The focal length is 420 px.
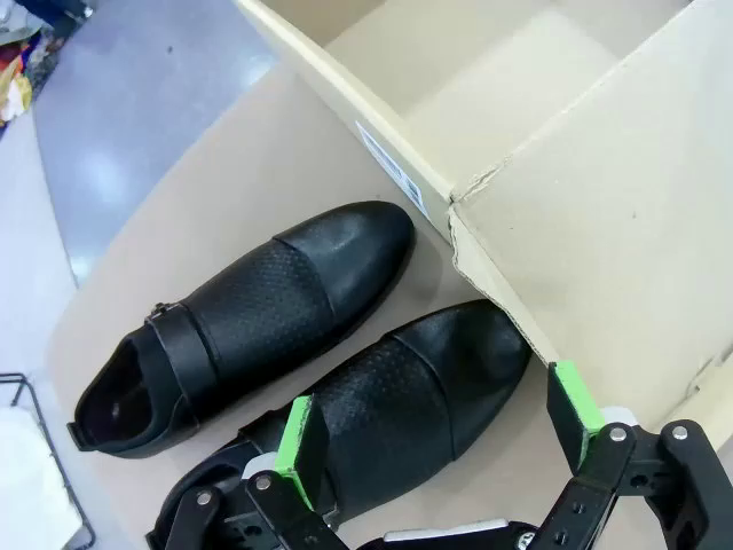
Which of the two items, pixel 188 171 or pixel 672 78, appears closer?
pixel 672 78

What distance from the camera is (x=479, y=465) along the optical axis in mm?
252

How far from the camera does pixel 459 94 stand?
0.905 ft

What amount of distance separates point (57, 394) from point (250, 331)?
13.17 inches

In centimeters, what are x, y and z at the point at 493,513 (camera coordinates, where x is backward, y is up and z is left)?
(-24.5, -15.8, -8.5)

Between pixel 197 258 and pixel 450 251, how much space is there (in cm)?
20.3

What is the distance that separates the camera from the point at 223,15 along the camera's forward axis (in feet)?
4.985

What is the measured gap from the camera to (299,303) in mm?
241

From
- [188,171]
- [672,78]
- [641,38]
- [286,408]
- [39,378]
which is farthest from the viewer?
[39,378]

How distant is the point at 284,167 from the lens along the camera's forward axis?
0.310 meters

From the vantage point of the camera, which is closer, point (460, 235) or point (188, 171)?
point (460, 235)

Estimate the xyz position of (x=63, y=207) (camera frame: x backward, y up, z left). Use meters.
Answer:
(-1.719, 0.384, 1.571)

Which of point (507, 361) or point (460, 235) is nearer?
point (460, 235)

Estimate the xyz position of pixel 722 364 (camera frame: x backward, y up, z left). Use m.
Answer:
(-0.207, -0.057, -0.242)

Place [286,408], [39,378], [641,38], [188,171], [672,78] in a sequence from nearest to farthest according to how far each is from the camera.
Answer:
[672,78]
[286,408]
[641,38]
[188,171]
[39,378]

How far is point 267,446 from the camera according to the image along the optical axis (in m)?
0.195

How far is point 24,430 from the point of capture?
146.6 cm

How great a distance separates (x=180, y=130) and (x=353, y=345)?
158.8cm

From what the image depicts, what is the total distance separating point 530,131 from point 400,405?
0.200 metres

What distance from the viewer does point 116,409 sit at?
0.225m

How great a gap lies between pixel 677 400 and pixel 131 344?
35.0 cm

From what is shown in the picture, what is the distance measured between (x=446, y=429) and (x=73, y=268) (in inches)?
80.08

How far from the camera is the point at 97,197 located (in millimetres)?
1631
